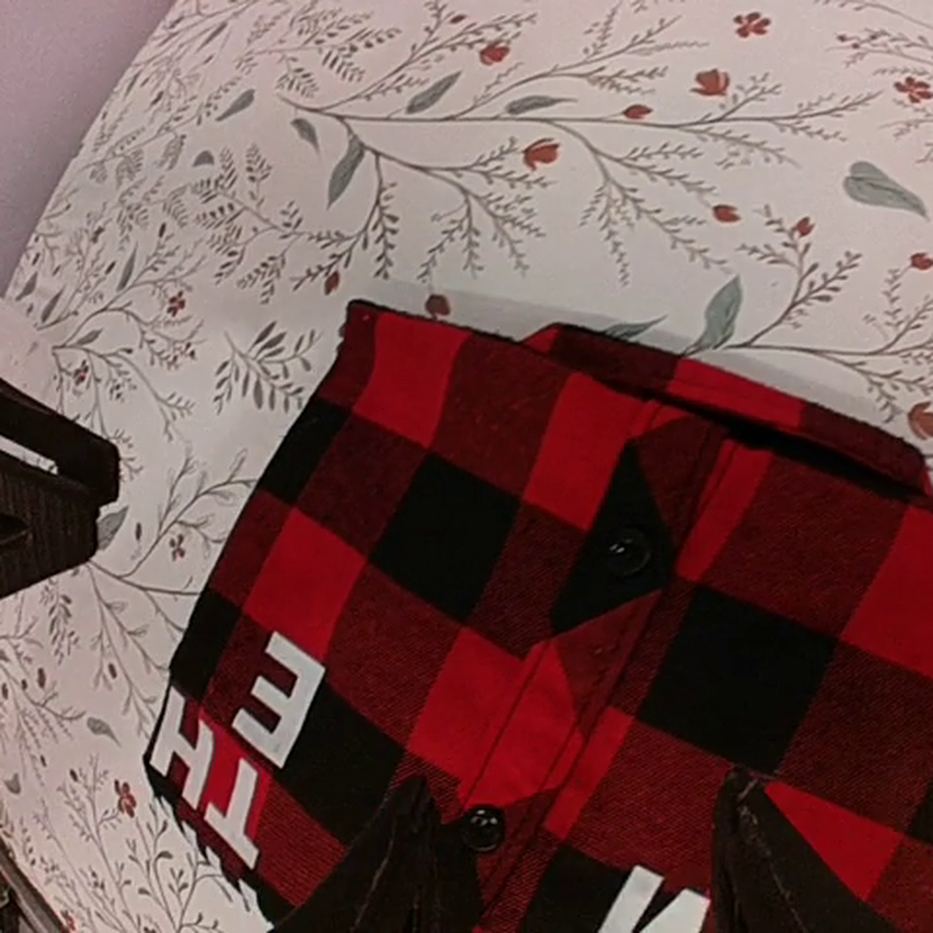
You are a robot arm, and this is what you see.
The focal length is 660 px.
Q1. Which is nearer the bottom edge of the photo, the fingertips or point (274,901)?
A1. point (274,901)

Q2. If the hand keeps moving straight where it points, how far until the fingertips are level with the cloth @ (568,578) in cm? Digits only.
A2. 8.0

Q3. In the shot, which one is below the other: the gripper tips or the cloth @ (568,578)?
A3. the gripper tips

